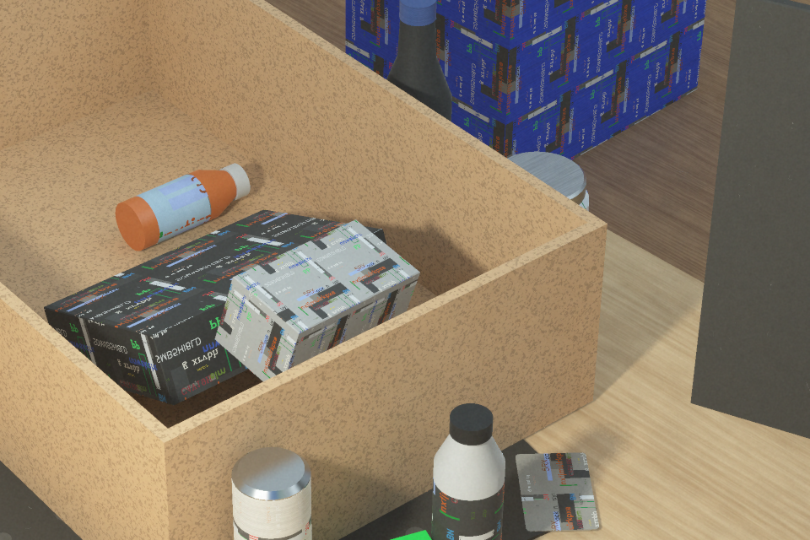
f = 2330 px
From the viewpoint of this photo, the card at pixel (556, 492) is 5.7 feet away.
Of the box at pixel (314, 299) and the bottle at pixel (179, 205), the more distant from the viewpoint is the bottle.
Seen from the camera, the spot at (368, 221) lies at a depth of 6.5 feet.
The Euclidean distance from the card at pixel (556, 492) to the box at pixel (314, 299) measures 0.8 feet.
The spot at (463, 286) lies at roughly 5.5 feet from the camera.
